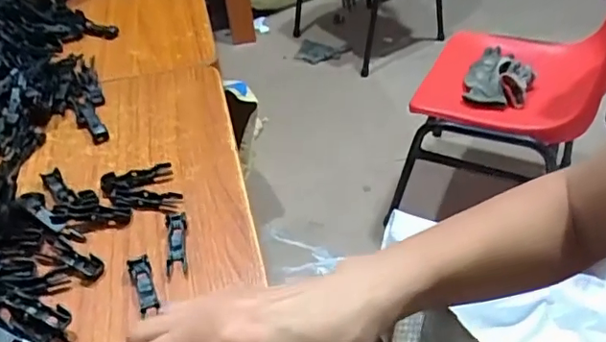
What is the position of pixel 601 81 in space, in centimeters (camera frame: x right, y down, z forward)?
(50.1, -15.1, 90.1)

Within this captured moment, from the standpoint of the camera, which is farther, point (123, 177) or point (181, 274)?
point (123, 177)

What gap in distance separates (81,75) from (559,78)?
0.923 m

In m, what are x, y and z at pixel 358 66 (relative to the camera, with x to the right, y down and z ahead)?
(0.194, -0.365, 1.926)

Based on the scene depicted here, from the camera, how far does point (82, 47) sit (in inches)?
25.44

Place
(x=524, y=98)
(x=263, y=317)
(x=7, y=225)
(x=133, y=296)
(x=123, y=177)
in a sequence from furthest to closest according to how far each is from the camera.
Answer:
(x=524, y=98) > (x=123, y=177) > (x=7, y=225) > (x=133, y=296) > (x=263, y=317)

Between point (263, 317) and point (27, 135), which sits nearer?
point (263, 317)

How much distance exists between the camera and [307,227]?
4.036ft

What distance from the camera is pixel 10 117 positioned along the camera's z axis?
509 millimetres

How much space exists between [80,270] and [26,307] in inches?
1.58

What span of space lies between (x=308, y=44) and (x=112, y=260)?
5.639ft

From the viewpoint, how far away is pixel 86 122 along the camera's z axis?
506mm

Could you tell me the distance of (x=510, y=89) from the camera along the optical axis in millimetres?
1079

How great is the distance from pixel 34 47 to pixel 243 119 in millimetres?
543

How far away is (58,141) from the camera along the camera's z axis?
1.647ft

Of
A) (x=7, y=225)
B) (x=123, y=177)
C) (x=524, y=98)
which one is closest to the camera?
(x=7, y=225)

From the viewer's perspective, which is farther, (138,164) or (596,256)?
(138,164)

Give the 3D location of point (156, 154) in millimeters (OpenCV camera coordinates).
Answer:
(-125, -14, 476)

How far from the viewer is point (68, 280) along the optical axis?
374 millimetres

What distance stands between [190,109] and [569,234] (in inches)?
13.61

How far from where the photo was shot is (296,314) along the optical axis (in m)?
0.264

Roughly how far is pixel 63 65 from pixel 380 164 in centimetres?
96.6

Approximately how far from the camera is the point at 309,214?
1.690 metres
